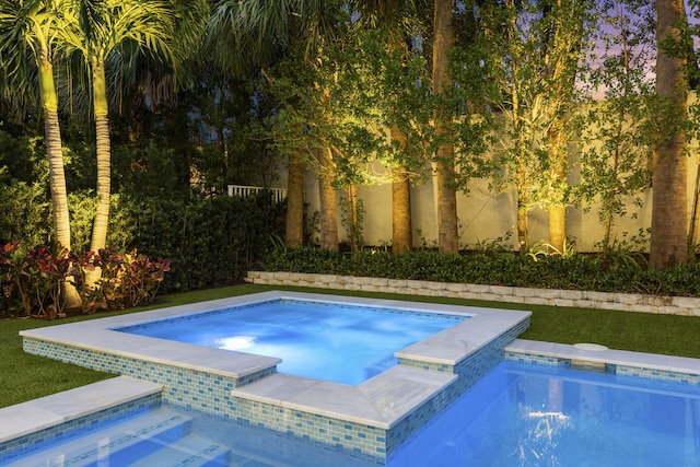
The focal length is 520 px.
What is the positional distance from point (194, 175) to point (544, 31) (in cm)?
1006

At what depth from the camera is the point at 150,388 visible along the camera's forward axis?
4.60 metres

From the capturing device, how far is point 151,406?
4555mm

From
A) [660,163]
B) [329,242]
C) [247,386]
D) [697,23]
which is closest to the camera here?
[247,386]

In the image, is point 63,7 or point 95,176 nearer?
point 63,7

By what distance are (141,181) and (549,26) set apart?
358 inches

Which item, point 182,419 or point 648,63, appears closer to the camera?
point 182,419

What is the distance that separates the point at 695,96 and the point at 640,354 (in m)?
7.34

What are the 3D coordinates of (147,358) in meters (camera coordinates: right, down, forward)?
(-1.89, 1.16, 4.83)

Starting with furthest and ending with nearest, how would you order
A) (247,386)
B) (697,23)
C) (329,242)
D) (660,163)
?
(329,242) > (660,163) > (697,23) > (247,386)

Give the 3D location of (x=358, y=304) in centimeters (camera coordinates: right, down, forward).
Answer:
(13, 115, 839)

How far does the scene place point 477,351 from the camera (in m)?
5.28

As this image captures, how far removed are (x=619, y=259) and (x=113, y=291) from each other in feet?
29.5

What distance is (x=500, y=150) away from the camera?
34.0 ft

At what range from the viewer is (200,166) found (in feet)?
46.4

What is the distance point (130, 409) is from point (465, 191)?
7.76 m

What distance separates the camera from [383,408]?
12.5 feet

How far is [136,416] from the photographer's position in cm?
436

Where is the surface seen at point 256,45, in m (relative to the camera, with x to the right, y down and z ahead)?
(-1.96, -3.95, 10.88)

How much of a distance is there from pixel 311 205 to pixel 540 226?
626 centimetres

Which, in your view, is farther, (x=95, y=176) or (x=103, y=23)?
(x=95, y=176)

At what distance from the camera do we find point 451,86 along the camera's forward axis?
9.53 meters

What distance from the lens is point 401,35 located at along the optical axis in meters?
11.2
